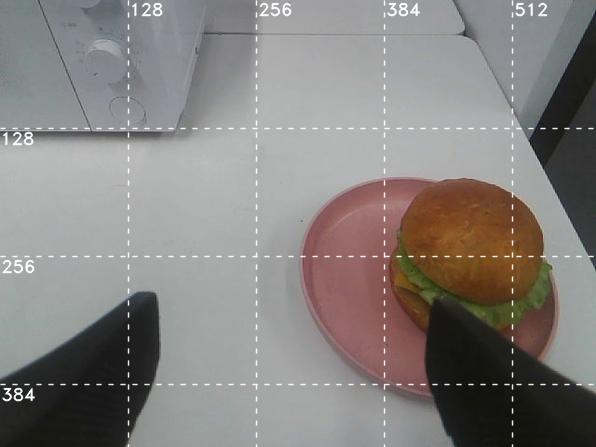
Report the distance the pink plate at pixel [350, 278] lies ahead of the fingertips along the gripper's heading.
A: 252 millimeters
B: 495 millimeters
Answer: A
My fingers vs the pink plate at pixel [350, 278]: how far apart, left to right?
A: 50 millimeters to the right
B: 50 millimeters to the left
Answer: A
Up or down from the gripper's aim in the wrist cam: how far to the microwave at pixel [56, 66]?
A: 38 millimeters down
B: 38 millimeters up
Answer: B
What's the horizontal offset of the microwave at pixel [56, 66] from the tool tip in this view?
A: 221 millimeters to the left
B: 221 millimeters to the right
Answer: A
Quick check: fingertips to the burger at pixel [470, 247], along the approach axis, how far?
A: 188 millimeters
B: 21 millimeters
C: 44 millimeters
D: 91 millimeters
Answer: A
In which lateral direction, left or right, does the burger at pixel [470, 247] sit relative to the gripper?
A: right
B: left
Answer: A
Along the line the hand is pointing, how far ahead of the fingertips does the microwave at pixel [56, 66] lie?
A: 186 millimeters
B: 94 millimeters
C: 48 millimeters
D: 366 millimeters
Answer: D
